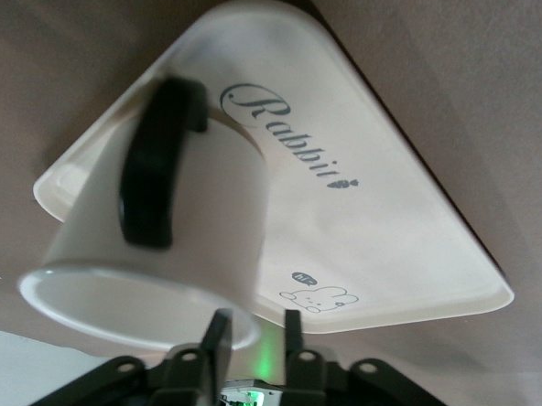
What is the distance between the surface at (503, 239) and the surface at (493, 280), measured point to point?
around 2.2 inches
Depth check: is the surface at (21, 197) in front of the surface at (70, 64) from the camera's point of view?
no
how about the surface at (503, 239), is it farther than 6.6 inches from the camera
yes
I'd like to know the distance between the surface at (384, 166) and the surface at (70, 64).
around 6.1 inches
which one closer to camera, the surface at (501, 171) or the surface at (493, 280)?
the surface at (501, 171)
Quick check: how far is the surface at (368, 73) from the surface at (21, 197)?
around 9.8 inches
